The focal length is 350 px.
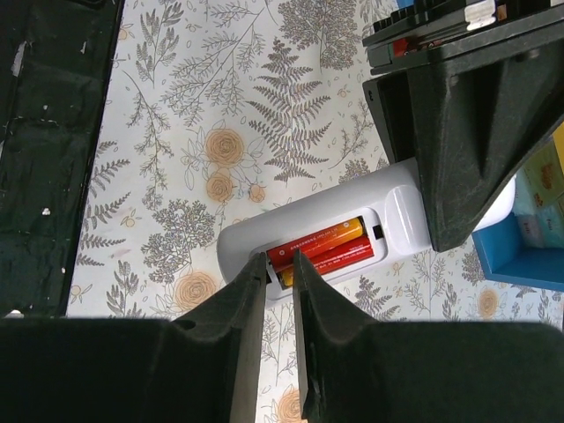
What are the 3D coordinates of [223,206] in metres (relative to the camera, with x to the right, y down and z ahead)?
(-0.059, -0.009, 0.349)

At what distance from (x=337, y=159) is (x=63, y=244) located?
0.287m

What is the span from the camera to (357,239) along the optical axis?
156 millimetres

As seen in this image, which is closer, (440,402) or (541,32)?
(440,402)

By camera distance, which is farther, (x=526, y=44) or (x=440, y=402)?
(x=526, y=44)

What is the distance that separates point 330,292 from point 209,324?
38 mm

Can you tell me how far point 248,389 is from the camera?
3.23 inches

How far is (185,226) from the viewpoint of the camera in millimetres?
335

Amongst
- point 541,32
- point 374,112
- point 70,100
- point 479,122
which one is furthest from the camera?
point 70,100

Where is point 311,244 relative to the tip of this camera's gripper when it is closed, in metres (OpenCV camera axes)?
(0.014, -0.006, 0.002)

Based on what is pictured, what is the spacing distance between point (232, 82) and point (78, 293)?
24.6 cm

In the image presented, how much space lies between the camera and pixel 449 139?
0.429ft

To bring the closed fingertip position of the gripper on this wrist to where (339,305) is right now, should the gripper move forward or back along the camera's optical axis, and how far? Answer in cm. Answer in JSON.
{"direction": "back", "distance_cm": 6.1}

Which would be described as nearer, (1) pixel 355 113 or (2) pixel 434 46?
(2) pixel 434 46

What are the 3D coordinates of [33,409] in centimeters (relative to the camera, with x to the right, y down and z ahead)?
(-2.2, 1.7, 3.0)

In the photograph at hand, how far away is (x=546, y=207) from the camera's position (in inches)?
17.26

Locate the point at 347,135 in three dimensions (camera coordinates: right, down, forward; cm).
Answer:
(7.7, -9.4, 40.7)

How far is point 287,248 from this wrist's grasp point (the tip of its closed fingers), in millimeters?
7

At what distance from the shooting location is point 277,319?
14.50 inches

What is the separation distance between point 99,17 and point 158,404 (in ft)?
1.238

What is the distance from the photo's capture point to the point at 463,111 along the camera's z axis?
127mm

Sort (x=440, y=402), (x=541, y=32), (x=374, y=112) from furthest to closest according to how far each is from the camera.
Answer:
(x=374, y=112)
(x=541, y=32)
(x=440, y=402)

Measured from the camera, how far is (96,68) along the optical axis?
0.310 m

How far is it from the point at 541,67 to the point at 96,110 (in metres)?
0.323

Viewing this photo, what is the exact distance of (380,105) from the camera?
15.9 centimetres

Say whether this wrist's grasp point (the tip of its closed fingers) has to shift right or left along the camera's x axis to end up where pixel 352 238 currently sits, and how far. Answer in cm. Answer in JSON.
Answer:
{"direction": "right", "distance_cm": 3.2}

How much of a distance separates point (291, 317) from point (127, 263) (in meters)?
0.176
